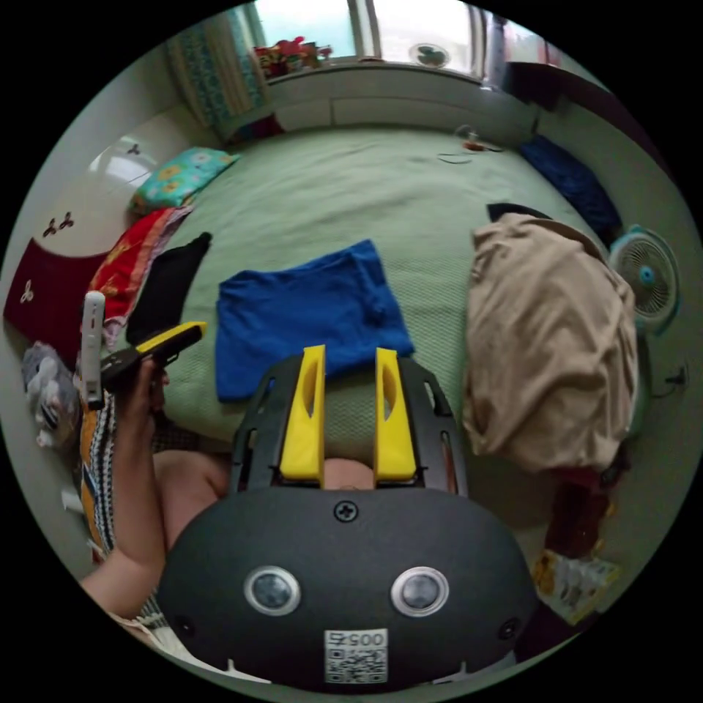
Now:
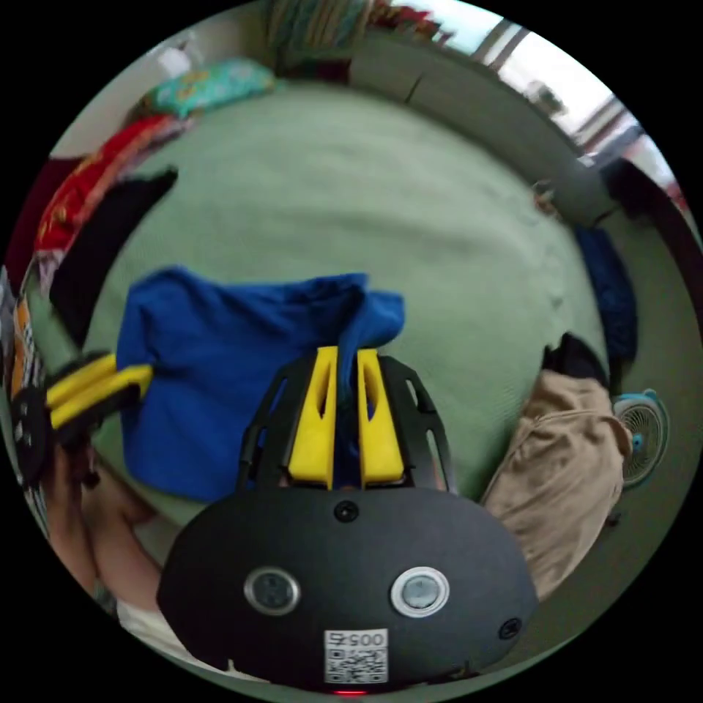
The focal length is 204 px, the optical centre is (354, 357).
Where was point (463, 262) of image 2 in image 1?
[405, 209]
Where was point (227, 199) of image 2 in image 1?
[253, 236]
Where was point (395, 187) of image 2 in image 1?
[347, 190]
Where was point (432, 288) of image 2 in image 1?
[388, 230]
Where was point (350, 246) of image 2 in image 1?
[332, 230]
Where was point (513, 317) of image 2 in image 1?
[457, 223]
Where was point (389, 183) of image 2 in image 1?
[343, 189]
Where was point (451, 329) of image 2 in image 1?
[408, 244]
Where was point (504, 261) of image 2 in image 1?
[440, 196]
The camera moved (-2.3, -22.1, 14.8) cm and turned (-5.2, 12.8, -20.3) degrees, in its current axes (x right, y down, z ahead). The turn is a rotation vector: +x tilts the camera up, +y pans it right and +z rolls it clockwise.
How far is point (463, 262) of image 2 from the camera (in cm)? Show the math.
Same point in image 1: (405, 209)
Lens distortion: too large to triangulate
Depth by eye ~ 32.9 cm
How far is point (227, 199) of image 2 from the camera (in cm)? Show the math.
Same point in image 1: (253, 236)
Lens distortion: too large to triangulate
Depth by eye ~ 25.2 cm
